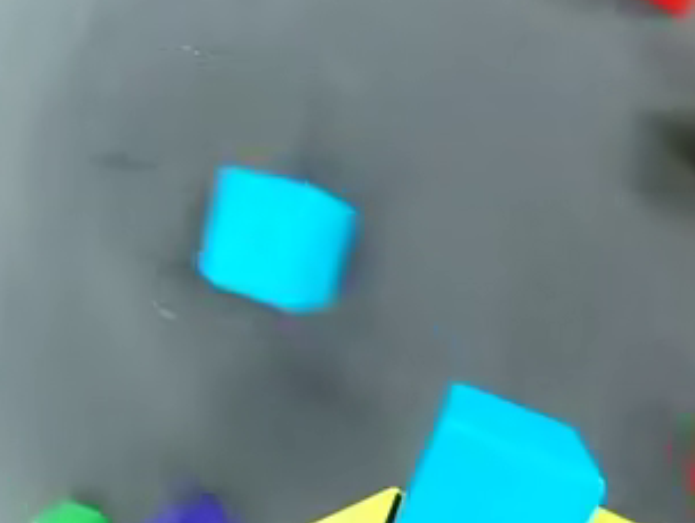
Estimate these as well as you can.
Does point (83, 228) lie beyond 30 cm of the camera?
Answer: no
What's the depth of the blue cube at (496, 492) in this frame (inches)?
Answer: Somewhere near 2.7 in.
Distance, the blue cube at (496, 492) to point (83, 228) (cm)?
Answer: Roughly 19.4 cm in a straight line.
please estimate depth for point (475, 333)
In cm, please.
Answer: Somewhere near 13.7 cm.
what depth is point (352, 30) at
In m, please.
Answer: Its depth is about 0.153 m.
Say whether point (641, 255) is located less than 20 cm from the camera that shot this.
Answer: yes
